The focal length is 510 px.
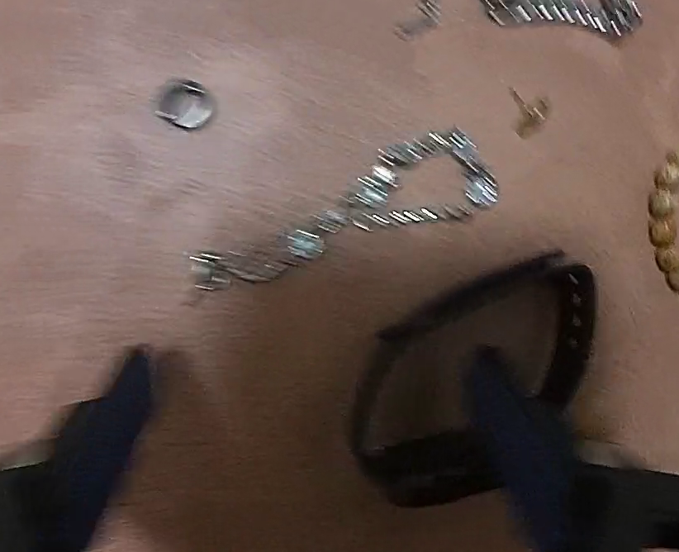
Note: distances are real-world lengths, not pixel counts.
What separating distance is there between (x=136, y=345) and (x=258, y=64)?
8.4cm

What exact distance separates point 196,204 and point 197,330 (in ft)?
0.109

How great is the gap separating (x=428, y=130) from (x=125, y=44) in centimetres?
8.9

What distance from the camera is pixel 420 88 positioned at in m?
0.132

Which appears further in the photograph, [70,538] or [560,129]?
[560,129]

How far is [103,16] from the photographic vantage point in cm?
12.2

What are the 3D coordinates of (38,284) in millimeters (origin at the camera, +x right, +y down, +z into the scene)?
(-84, 5, 125)

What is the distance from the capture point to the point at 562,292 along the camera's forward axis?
0.445 feet

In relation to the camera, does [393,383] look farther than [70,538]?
Yes

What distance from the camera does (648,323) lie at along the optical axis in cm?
14.3

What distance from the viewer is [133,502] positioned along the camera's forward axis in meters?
0.131

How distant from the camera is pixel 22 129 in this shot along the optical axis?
0.400 feet

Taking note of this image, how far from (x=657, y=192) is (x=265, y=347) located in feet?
0.428

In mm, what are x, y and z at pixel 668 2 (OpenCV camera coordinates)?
(125, -96, 138)

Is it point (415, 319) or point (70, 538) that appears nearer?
point (70, 538)

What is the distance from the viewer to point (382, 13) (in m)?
0.130

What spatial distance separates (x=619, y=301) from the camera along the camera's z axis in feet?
0.462
